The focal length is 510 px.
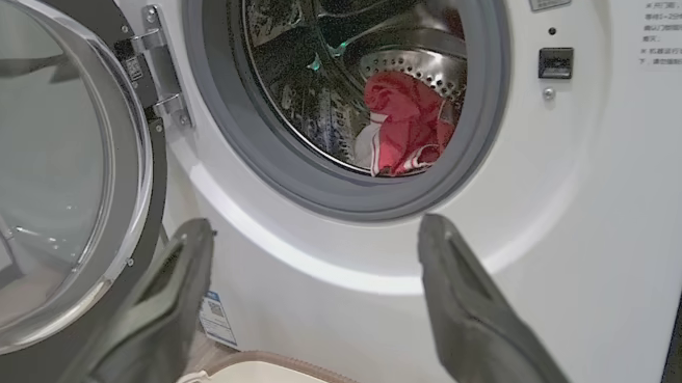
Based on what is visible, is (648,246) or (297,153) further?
(297,153)

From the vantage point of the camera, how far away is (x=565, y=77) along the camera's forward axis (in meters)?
0.354

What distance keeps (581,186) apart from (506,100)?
0.269ft

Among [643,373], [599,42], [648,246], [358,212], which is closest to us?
[599,42]

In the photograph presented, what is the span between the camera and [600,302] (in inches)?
16.64

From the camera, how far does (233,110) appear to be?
0.548 metres

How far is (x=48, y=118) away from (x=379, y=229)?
0.348 meters

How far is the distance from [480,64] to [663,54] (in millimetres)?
114

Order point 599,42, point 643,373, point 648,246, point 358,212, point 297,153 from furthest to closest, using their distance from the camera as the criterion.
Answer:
point 297,153 > point 358,212 > point 643,373 > point 648,246 > point 599,42

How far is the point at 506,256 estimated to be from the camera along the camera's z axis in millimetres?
447

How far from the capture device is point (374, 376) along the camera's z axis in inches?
25.05

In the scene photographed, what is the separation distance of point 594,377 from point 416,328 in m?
0.165

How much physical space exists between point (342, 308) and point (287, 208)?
132 mm

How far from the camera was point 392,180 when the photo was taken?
54.5cm

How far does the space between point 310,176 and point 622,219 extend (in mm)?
304

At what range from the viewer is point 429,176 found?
456 mm

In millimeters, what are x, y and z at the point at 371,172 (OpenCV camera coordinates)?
(34, -21, 573)

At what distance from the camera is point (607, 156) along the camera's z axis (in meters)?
0.356

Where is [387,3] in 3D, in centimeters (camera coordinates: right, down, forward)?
(6.6, -26.9, 71.0)

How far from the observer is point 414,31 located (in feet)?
2.307

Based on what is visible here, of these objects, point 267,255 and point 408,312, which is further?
point 267,255

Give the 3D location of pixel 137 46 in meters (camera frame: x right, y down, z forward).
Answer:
(-0.213, -0.152, 0.506)

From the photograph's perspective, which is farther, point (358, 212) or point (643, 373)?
point (358, 212)
